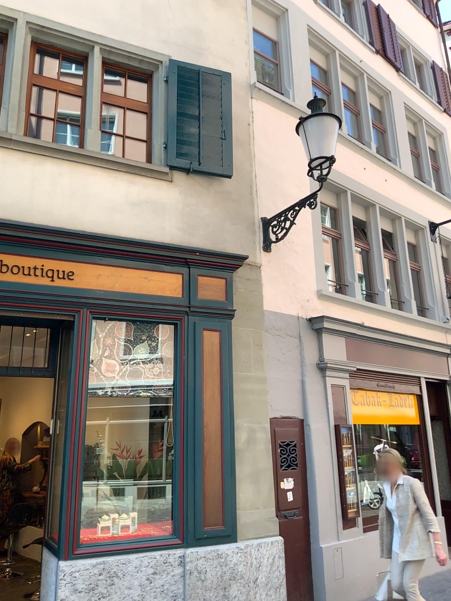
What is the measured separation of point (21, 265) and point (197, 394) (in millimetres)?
1997

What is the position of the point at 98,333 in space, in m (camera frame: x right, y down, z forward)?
(-1.21, 0.33, 4.76)

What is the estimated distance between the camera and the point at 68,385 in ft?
14.6

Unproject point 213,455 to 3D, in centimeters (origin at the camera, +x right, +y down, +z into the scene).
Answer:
(-12, 148, 475)

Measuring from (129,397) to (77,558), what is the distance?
1.42 metres

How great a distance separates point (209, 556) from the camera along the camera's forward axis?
14.6ft

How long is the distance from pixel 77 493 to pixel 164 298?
1.92 metres

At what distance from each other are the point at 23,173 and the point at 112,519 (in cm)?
332

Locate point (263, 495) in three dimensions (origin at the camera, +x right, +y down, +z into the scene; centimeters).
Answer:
(36, 192, 490)

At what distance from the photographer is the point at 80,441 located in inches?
171

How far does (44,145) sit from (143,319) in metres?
1.93

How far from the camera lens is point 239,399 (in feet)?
16.4

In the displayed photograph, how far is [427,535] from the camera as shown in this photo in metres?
4.37

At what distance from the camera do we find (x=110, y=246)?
4.78 meters

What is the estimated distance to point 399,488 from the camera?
14.7 ft

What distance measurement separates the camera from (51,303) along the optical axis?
14.8 ft

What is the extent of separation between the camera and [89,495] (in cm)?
460
